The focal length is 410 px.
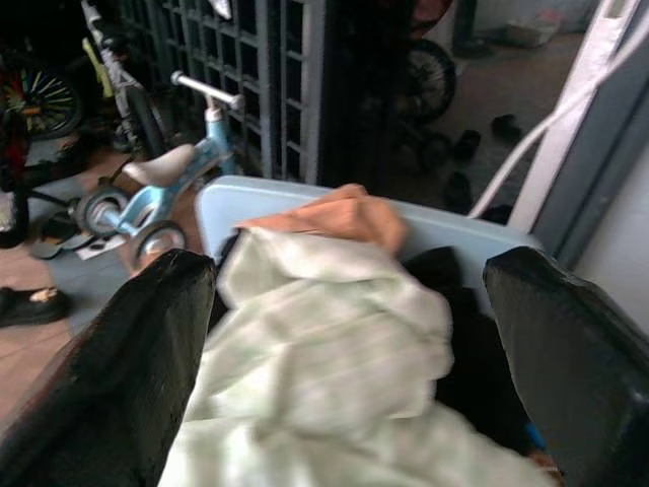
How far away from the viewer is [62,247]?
1286mm

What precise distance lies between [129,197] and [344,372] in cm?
122.3

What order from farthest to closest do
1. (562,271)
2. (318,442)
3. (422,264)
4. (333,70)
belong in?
(333,70), (422,264), (318,442), (562,271)

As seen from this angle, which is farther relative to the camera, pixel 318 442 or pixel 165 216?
pixel 165 216

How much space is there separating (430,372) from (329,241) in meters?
0.119

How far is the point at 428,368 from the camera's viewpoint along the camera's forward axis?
0.275 metres

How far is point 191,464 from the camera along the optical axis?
233 millimetres

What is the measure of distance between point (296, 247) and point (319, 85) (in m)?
0.836

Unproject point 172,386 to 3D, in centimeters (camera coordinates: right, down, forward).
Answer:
(-2.8, 2.8, 7.7)

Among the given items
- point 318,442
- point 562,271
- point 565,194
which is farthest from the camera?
point 565,194

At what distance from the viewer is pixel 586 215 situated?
26.38 inches

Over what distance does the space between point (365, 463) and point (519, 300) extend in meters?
0.201

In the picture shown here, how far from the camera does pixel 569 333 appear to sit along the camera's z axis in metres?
0.071

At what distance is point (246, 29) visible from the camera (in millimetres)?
1185

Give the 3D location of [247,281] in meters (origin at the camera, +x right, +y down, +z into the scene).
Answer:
(-0.058, 0.033, 0.318)

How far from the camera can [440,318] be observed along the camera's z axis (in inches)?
11.40

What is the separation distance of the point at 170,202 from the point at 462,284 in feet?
3.133

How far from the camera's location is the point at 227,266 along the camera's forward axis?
1.071ft

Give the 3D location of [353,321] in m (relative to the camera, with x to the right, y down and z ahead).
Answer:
(0.021, 0.057, 0.287)

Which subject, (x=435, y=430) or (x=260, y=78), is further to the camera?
(x=260, y=78)

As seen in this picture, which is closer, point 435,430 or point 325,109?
point 435,430

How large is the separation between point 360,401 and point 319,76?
36.90 inches

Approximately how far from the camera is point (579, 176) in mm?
657
